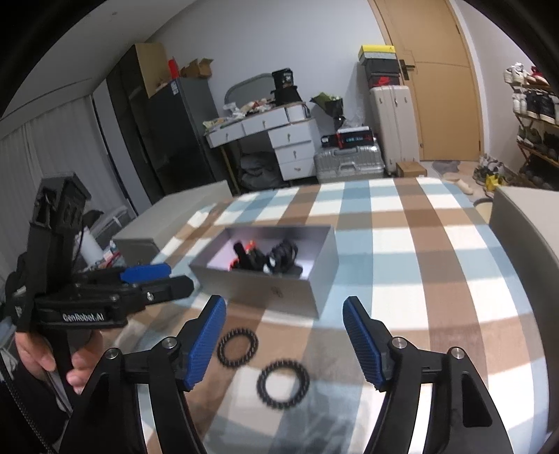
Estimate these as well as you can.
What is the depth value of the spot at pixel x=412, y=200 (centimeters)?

I'd estimate 37.4 centimeters.

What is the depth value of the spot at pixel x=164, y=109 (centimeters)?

I'd estimate 159.2 centimeters.

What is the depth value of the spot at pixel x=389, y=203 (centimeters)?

I'd estimate 38.9 centimeters.

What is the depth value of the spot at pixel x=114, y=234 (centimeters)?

I'd estimate 131.5 centimeters.

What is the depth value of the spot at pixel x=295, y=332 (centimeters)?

I'd estimate 21.9 centimeters.

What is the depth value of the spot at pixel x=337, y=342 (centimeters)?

I'd estimate 19.5 centimeters.

